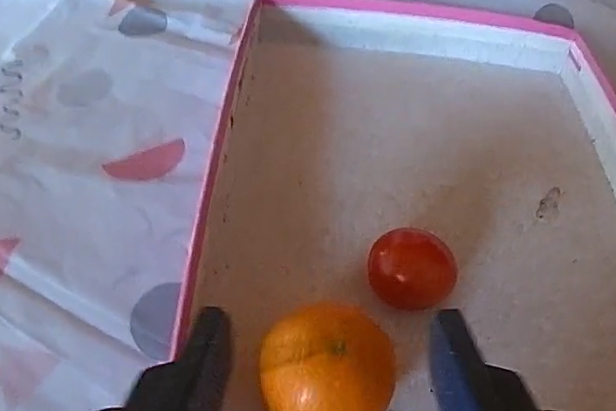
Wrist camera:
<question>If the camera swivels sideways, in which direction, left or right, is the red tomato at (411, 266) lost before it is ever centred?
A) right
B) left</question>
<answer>B)</answer>
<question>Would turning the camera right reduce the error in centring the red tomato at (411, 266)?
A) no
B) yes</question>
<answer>B)</answer>
